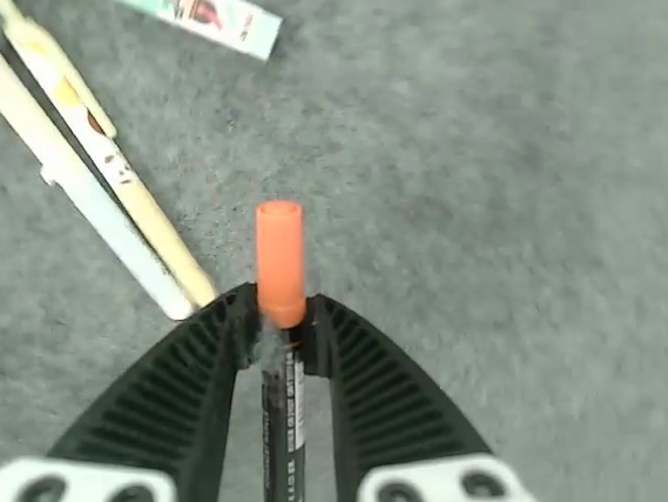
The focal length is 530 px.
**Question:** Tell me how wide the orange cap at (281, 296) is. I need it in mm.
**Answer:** 11 mm.

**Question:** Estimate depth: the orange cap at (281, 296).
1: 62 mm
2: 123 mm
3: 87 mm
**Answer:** 2: 123 mm

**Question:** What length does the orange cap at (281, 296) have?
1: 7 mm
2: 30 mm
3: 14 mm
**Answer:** 2: 30 mm

